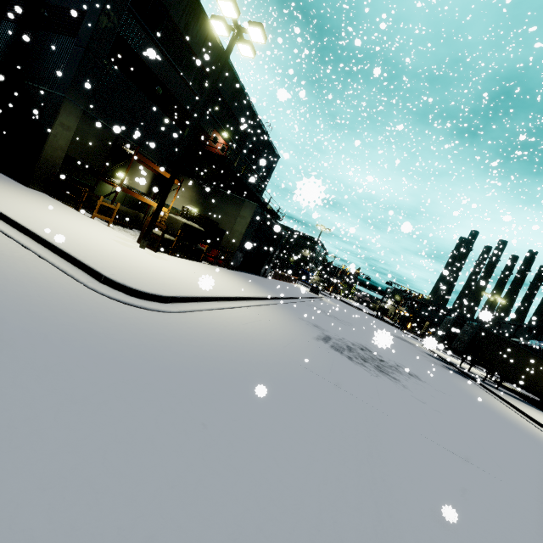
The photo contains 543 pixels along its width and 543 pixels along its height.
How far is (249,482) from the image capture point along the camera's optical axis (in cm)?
271

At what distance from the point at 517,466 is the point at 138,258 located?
12.2m

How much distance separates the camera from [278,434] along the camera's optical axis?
366 cm

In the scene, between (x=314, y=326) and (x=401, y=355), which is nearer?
(x=314, y=326)

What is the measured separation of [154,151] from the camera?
19.4 m

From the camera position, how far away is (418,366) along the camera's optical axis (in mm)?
16375

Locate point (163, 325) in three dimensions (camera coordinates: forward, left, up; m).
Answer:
(5.46, 2.18, -1.08)

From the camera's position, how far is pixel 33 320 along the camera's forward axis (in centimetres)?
371

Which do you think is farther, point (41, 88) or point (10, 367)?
point (41, 88)

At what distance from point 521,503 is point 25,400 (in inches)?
310

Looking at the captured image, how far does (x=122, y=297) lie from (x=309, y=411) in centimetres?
435

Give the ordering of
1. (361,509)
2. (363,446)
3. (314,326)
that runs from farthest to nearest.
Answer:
(314,326) > (363,446) > (361,509)

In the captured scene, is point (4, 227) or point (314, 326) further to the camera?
point (314, 326)

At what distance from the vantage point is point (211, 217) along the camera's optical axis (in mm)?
19828

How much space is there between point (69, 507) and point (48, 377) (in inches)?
57.9

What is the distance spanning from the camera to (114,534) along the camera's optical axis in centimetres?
181

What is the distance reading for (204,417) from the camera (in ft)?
10.9

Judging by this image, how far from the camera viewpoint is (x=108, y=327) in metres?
4.43

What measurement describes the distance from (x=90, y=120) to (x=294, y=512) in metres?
19.3

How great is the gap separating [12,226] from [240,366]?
6973 millimetres

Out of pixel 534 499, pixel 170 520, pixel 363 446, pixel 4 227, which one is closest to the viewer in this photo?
pixel 170 520

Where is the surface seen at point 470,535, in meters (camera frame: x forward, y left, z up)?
(3.43, -2.51, -3.34)

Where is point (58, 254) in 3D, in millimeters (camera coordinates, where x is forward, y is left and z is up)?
(6426, 5050, 412)
